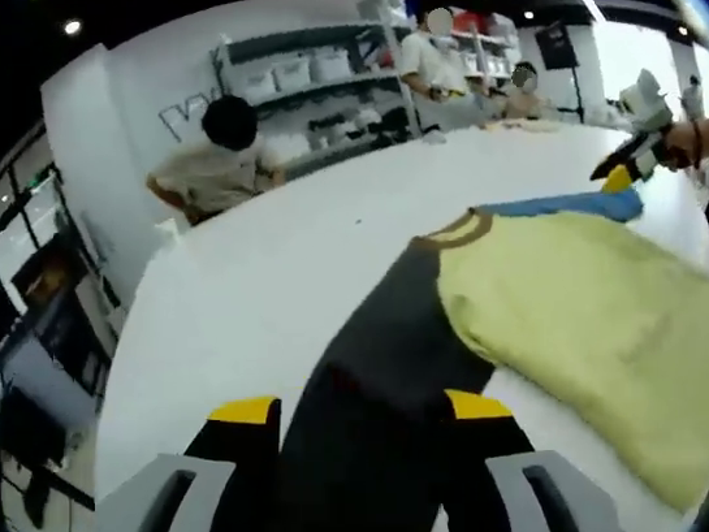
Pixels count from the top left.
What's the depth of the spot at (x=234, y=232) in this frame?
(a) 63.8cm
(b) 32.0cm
(a)
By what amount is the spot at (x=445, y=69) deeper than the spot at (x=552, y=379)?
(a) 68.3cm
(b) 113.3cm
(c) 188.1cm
(b)
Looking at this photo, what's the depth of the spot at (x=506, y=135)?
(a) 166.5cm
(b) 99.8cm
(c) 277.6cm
(b)
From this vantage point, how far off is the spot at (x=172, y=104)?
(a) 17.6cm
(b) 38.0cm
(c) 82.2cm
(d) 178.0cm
(d)
